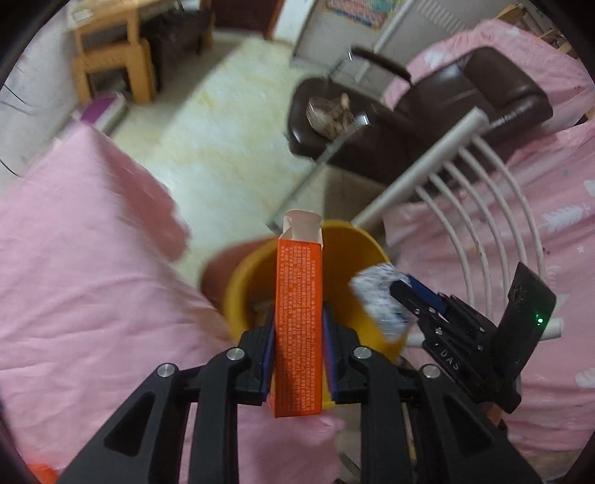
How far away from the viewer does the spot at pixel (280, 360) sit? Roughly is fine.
Approx. 98 millimeters
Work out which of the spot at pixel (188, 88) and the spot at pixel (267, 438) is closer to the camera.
The spot at pixel (267, 438)
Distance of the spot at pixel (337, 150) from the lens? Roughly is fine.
Approx. 579 millimeters
